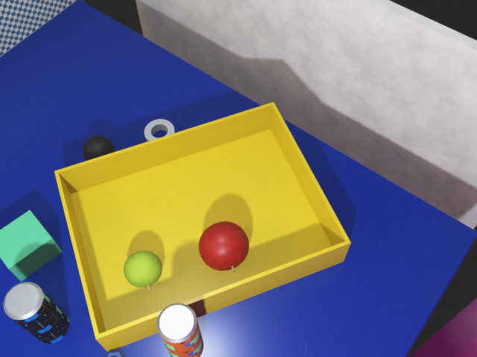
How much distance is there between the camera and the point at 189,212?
0.926 meters

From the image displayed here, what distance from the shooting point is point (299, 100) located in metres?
1.266

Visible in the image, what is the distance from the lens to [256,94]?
1.364 m

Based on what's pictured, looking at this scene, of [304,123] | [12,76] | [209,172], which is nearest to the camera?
[209,172]

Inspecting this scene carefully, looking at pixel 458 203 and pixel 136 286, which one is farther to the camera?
pixel 458 203

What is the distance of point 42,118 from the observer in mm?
1041

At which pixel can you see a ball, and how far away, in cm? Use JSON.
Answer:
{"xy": [97, 147], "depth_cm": 93.7}

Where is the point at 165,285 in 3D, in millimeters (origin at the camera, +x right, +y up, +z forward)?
(-119, -174, 856)

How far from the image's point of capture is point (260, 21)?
45.35 inches

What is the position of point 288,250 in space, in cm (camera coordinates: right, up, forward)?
(8.3, -12.0, 88.6)

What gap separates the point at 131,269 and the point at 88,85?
45.2cm

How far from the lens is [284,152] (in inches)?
38.51

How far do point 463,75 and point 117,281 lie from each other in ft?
2.234

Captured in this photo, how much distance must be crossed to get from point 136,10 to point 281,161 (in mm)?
1620

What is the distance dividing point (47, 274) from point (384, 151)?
75.4cm

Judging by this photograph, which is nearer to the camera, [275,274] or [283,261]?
[275,274]

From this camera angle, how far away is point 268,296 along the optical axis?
0.848 meters

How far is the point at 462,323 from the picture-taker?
1.039m
